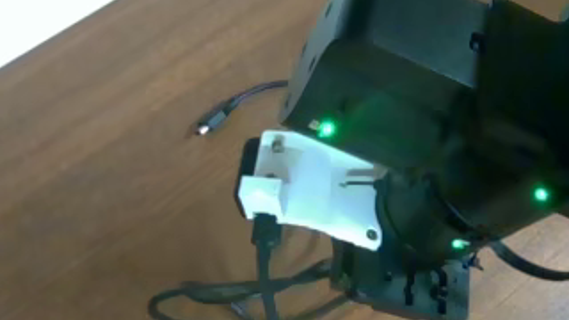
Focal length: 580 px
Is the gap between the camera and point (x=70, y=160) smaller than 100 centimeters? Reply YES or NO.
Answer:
YES
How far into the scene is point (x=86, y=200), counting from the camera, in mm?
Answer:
525
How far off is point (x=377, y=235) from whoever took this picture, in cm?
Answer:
29.5
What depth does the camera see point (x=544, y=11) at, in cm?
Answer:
63.3
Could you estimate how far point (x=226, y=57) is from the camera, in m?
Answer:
0.603
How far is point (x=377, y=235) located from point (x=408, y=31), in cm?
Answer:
12.8
